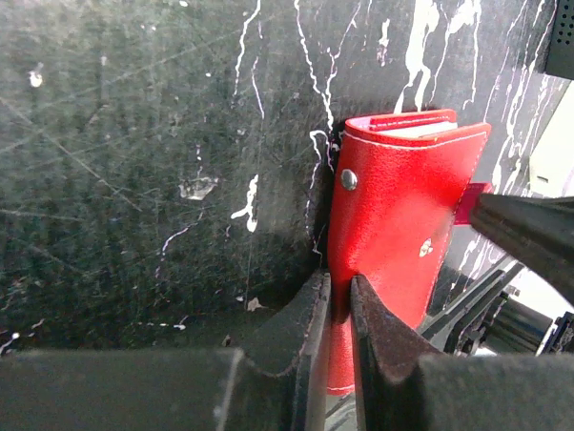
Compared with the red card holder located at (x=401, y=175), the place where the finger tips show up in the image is lower.
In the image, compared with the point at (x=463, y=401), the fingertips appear higher.
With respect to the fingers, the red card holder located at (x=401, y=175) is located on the right.
